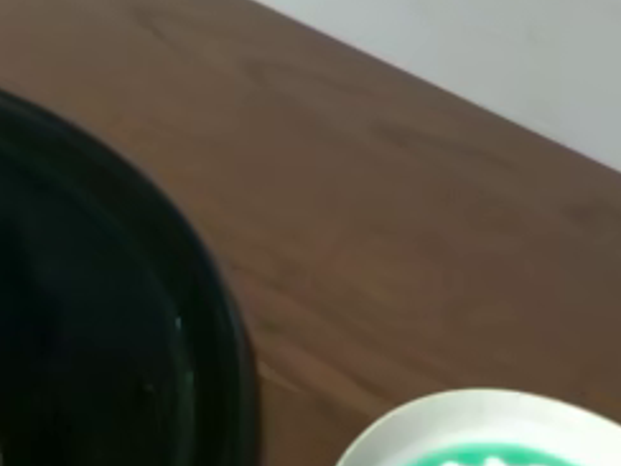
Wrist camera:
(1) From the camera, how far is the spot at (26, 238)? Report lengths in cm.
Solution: Its depth is about 36.5 centimetres.
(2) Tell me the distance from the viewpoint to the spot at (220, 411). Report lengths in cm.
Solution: About 31.9 centimetres from the camera.
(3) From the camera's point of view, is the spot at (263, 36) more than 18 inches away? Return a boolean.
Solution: True
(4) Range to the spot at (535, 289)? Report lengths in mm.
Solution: I'd estimate 454 millimetres.
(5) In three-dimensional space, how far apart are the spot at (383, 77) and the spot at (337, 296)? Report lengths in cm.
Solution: It comes to 26.9 centimetres.
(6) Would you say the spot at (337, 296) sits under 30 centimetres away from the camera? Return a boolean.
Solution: False
